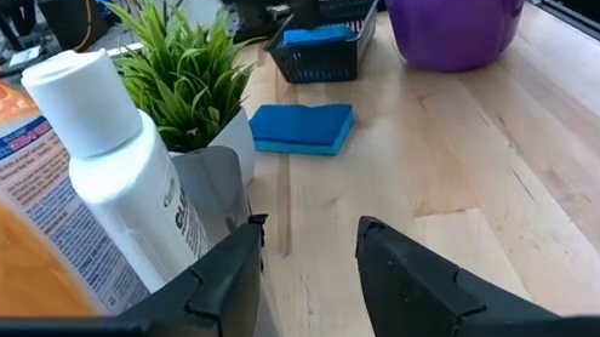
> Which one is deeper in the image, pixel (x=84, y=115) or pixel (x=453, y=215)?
pixel (x=453, y=215)
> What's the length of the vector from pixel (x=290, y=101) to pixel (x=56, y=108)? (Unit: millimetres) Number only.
345
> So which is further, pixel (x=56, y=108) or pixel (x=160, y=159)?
pixel (x=160, y=159)
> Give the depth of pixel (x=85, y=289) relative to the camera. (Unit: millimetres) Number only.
163
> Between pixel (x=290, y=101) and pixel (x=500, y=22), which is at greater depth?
pixel (x=290, y=101)
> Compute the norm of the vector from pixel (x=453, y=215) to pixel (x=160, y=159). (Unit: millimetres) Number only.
209
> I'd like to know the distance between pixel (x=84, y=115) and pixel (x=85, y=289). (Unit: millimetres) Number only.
87
